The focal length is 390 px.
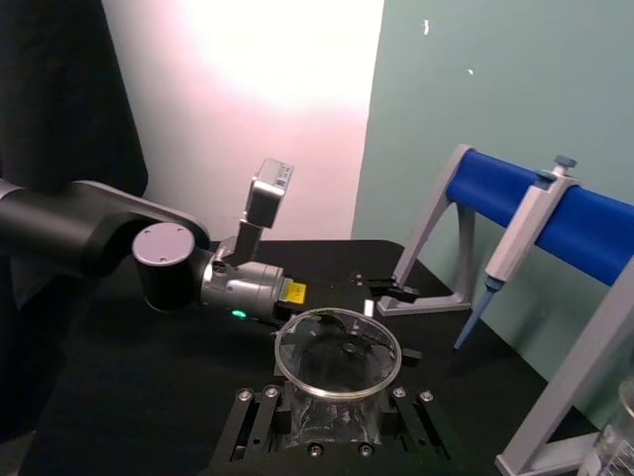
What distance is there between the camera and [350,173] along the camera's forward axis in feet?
3.648

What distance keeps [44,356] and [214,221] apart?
0.491 meters

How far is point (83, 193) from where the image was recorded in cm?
41.0

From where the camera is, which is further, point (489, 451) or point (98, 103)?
point (98, 103)

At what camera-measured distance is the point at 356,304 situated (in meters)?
0.396

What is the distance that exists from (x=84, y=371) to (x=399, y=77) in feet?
2.698

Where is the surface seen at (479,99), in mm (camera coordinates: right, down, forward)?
(272, -228, 638)

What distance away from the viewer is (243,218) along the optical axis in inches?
12.35

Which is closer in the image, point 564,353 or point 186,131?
point 564,353

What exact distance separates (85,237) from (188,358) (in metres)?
0.189

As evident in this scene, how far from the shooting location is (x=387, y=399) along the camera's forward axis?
0.148m

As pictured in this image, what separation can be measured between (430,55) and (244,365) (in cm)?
67.5

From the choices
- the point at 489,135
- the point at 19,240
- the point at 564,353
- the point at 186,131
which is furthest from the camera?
the point at 186,131

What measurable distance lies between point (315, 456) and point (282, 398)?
3.9 cm

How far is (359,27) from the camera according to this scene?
0.954 m

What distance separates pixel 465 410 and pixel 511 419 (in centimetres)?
5.3

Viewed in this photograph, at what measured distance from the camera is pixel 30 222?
376mm

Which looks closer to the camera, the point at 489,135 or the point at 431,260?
the point at 489,135

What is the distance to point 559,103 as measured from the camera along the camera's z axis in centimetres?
49.5

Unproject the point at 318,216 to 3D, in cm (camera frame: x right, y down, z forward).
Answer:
(1.2, -6.3, 114.7)

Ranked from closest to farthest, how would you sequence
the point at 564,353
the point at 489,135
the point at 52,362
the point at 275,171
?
the point at 275,171
the point at 564,353
the point at 489,135
the point at 52,362

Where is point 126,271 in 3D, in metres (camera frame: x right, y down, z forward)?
(-0.310, 0.054, 0.640)

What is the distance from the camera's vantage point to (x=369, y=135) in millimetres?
1058
